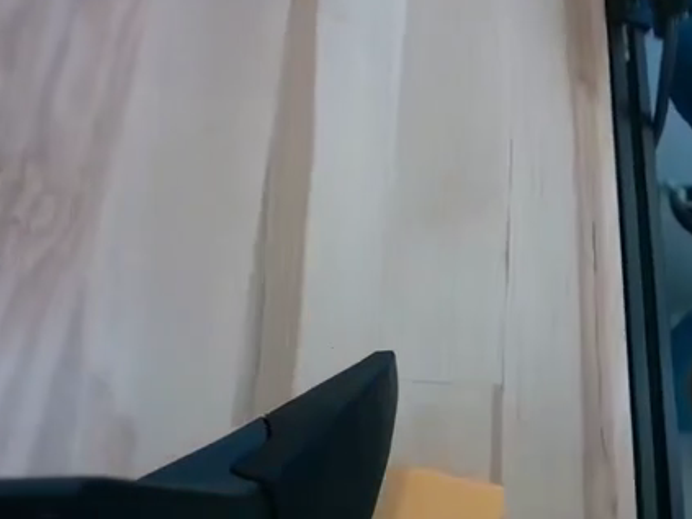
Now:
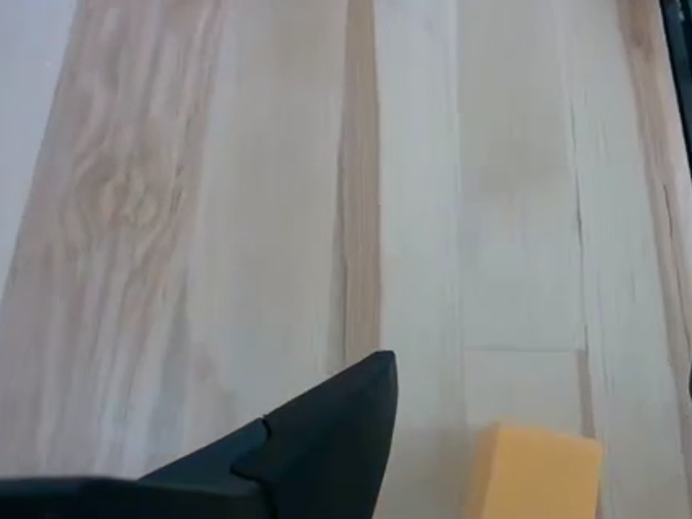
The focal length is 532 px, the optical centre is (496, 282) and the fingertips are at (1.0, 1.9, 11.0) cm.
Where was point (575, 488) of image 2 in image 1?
out of view
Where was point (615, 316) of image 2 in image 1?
[533, 351]
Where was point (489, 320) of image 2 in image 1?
[409, 351]
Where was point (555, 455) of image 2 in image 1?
[460, 502]
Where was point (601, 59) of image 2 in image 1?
[545, 93]
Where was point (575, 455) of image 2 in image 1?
[479, 502]
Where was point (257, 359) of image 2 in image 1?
[161, 382]
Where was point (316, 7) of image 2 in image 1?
[254, 7]
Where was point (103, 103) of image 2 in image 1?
out of view
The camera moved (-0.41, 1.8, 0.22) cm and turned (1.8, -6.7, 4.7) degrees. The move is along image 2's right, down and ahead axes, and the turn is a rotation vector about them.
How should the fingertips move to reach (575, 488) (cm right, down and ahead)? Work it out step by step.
In image 1: out of view, so can't triangulate
Depth by eye ≈ 14.2 cm
Right of the camera = (x − centre x) × depth / focal length = (575 − 496) × 14.2 / 532 = 2.1 cm
Down from the camera = (y − centre y) × depth / focal length = (488 − 282) × 14.2 / 532 = 5.5 cm
Offset = (right, down, depth) − fingertips = (2.1, 5.5, 14.2) − (1.0, 1.9, 11.0) = (1.1, 3.6, 3.2) cm
Would closing now pinch that exact spot? no
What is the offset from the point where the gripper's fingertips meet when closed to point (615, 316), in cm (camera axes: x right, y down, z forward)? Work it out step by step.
In image 1: (533, 351)
Lens distortion: small
Without the rotation = (533, 351) rotated by (-1.8, 6.7, -4.7) degrees = (603, 363)
Disparity in y = 363 − 316 = 47 px
Pixels from centre = 363 − 282 = 81 px
Depth = (focal length × move down − pixels from centre × move ahead) / disparity = (532 × 1.8 − 81 × 0.22) / 47 = (957.6 − 17.82) / 47 = 939.78 / 47 = 20.0 cm
Right of the camera = (x − centre x) × depth / focal length = (615 − 496) × 20.0 / 532 = 4.5 cm
Down from the camera = (y − centre y) × depth / focal length = (316 − 282) × 20.0 / 532 = 1.3 cm
Offset = (right, down, depth) − fingertips = (4.5, 1.3, 20.0) − (1.0, 1.9, 11.0) = (3.5, -0.6, 9.0) cm
Would closing now pinch that exact spot? no
